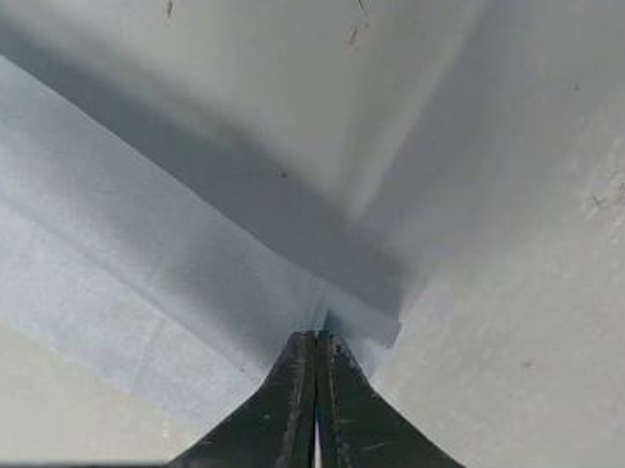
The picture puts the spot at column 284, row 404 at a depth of 9.9 cm.
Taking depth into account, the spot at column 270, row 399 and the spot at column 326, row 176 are 6.6 cm apart.
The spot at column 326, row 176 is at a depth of 15.5 cm.
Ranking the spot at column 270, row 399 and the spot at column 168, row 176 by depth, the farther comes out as the spot at column 168, row 176.
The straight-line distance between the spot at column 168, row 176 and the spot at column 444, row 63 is 6.7 cm.
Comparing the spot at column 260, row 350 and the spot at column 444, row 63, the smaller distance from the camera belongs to the spot at column 444, row 63.
